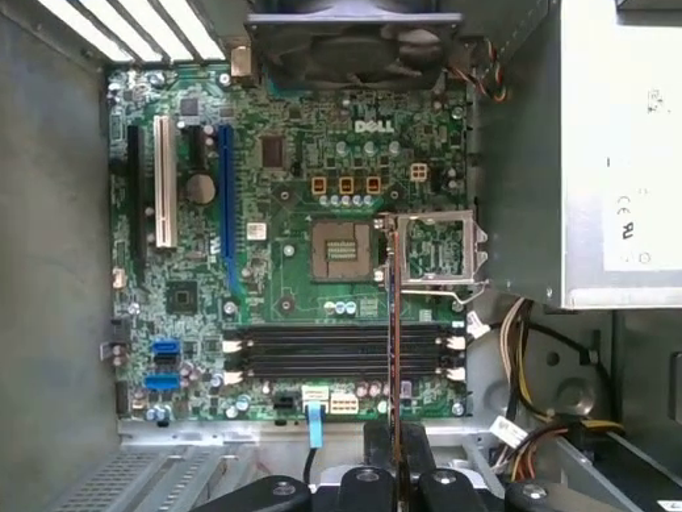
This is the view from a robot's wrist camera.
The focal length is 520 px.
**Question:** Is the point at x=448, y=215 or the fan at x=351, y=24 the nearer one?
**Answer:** fan at x=351, y=24

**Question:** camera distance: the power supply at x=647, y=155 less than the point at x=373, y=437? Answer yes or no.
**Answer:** No

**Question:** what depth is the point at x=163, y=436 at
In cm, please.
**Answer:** 37.4

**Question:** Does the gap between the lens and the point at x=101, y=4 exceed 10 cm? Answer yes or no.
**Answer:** Yes

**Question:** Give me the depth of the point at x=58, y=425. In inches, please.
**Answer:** 11.8

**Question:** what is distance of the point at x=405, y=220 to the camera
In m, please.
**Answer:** 0.351

